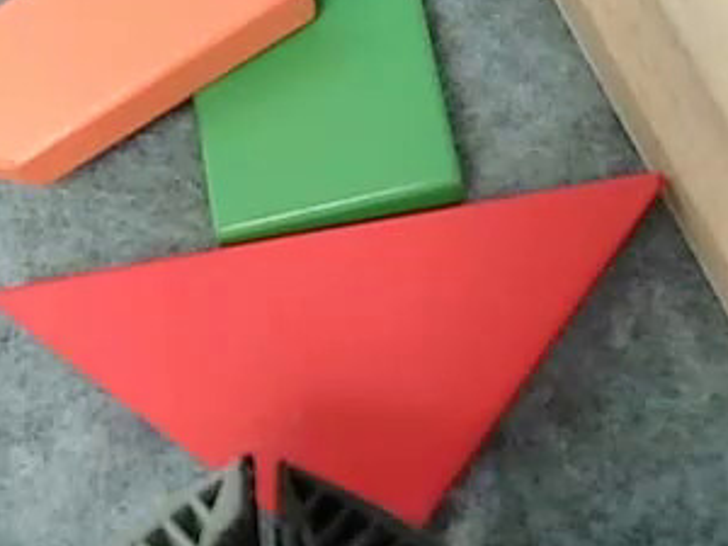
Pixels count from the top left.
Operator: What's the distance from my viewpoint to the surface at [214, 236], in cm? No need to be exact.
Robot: 17 cm
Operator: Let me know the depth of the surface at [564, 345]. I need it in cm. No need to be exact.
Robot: 16 cm
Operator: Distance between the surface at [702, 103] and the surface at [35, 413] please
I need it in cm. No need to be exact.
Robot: 11 cm
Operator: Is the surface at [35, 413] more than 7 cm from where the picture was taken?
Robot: yes
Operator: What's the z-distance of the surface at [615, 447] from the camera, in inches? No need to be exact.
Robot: 6 in
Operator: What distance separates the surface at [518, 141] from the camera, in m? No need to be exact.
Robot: 0.17 m
